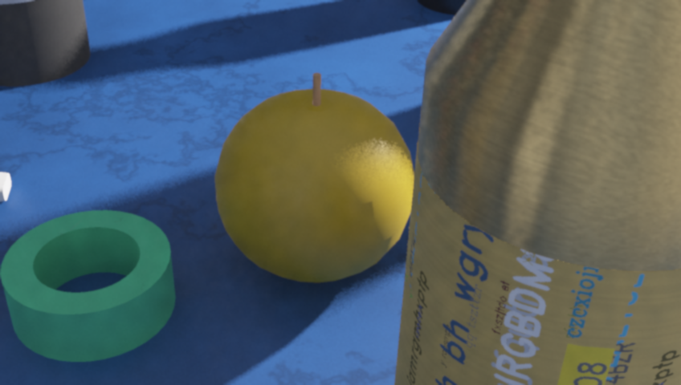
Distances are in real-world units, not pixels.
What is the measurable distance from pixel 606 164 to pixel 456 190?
0.088 ft

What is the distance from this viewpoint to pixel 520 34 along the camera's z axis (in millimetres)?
129

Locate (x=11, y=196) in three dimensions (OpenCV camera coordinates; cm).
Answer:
(-12.4, 0.1, 32.1)

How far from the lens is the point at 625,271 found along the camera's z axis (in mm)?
133

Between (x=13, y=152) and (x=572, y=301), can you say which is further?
(x=13, y=152)

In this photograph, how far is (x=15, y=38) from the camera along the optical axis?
380 millimetres

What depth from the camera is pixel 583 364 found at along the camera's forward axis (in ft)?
0.475

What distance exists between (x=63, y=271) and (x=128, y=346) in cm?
4.1

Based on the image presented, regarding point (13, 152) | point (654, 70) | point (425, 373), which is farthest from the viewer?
point (13, 152)

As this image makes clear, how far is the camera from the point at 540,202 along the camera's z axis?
13.0 centimetres

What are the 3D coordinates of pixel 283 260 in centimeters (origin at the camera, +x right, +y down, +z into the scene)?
(-1.7, 2.1, 26.0)

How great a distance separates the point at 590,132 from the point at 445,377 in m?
0.061

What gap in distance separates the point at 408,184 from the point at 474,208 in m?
0.127

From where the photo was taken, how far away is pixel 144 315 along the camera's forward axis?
255 millimetres

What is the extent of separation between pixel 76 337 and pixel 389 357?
0.303 feet

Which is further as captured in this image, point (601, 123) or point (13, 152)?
point (13, 152)

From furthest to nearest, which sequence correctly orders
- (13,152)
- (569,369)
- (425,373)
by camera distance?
(13,152)
(425,373)
(569,369)

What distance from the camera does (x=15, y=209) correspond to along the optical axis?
314 mm

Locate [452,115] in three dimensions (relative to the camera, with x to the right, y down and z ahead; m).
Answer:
(0.018, -0.012, 0.138)

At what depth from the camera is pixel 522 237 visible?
13.5cm

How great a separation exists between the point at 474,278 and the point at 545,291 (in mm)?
13

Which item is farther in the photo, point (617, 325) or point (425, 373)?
point (425, 373)

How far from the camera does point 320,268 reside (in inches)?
10.26
